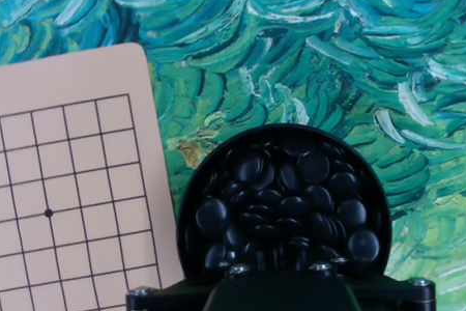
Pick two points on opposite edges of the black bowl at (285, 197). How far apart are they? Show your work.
Physical size ≈ 12.3 cm
Opposite edges: (182, 202), (384, 197)
Apparent size = sqrt((384 - 182)^2 + (202 - 197)^2) = 202 px
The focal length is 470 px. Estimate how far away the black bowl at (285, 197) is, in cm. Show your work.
Depth = focal length * physical size / apparent size = 470 * 12.3 / 202 = 28.6 cm
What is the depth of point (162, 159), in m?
0.329
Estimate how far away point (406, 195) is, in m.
0.328
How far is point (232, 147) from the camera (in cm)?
29.0
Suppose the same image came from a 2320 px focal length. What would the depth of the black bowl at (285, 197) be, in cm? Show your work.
Depth = focal length * physical size / apparent size = 2320 * 12.3 / 202 = 141.3 cm
